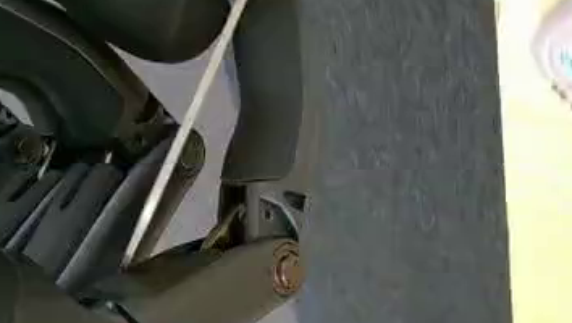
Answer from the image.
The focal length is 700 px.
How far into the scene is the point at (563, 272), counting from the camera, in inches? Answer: It's roughly 10.8 in from the lens.
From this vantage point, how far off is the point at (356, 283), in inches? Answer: 68.5 in from the camera.
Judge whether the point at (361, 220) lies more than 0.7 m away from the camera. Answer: Yep.
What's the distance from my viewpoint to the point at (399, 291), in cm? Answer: Close to 163.5 cm.
